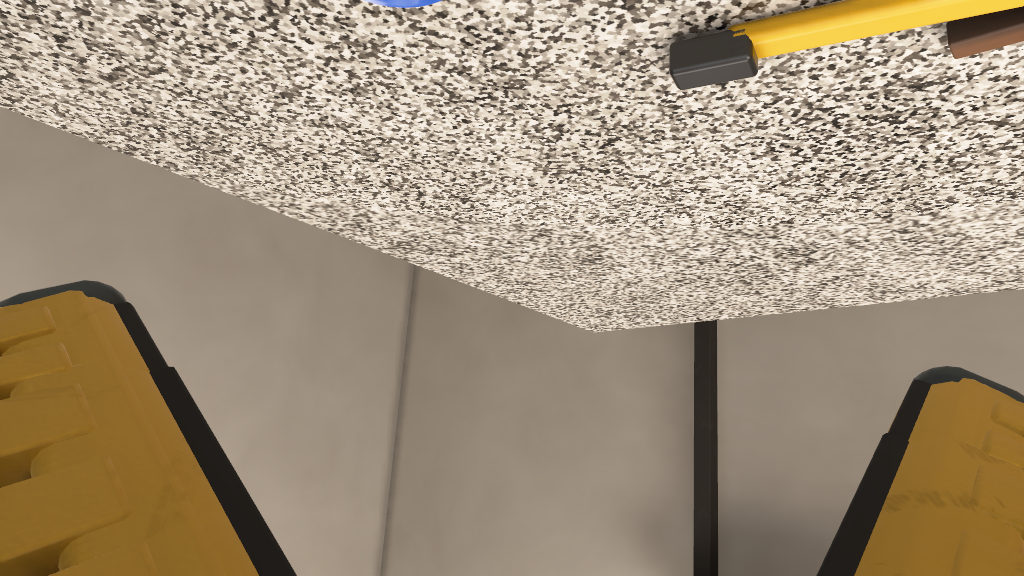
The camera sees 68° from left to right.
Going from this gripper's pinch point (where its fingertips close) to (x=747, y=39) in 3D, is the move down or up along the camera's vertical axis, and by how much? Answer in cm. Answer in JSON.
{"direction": "up", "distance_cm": 17.9}

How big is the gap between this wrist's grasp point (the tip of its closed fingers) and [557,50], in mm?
464

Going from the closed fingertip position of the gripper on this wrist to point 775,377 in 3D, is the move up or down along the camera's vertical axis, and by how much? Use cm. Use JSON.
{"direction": "down", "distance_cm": 18.8}

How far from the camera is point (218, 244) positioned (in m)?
2.09

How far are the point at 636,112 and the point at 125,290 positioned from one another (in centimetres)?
165.8

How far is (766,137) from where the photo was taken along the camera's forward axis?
2.102ft

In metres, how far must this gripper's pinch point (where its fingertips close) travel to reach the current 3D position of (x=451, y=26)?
0.45

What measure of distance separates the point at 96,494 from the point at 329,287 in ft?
7.72

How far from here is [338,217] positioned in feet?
2.96

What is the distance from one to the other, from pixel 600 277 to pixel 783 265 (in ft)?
0.80

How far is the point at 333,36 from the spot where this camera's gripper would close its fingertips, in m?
0.49

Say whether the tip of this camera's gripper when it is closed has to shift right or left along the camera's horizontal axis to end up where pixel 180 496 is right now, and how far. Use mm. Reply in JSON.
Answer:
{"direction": "left", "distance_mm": 33}

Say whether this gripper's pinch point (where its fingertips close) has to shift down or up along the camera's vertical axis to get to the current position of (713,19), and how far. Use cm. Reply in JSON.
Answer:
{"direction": "up", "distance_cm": 19.4}

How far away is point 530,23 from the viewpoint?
511mm

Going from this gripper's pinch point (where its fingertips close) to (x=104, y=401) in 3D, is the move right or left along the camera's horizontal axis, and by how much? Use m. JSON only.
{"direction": "left", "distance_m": 0.046}

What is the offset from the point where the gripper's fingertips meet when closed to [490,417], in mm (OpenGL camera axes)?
(-66, -369, -2138)

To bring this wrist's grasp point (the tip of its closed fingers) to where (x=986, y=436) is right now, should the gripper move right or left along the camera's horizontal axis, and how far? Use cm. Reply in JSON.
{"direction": "right", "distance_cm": 5.9}

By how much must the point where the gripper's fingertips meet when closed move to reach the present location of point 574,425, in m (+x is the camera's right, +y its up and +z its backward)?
(0.169, -0.356, -1.939)

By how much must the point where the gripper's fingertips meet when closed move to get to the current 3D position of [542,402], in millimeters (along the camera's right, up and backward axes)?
(85, -307, -2029)

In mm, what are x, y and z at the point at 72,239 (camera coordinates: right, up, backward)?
(-1047, 116, -1797)
